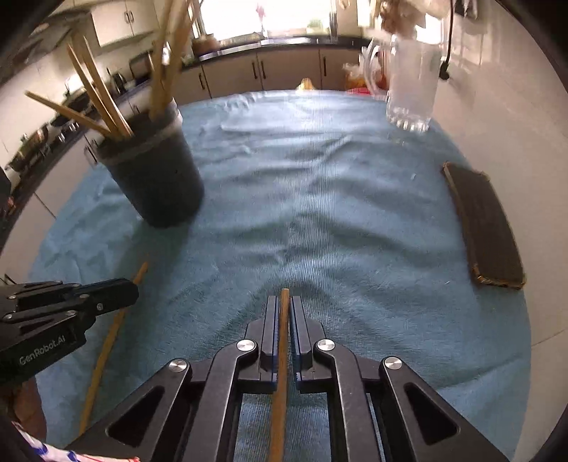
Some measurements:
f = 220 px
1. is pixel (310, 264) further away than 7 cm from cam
yes
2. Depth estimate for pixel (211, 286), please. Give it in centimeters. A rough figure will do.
15 cm
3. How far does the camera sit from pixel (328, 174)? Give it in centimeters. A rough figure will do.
21 cm
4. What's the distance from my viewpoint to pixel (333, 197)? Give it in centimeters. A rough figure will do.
19 cm
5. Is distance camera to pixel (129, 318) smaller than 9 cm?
no
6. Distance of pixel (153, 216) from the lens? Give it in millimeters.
178 mm
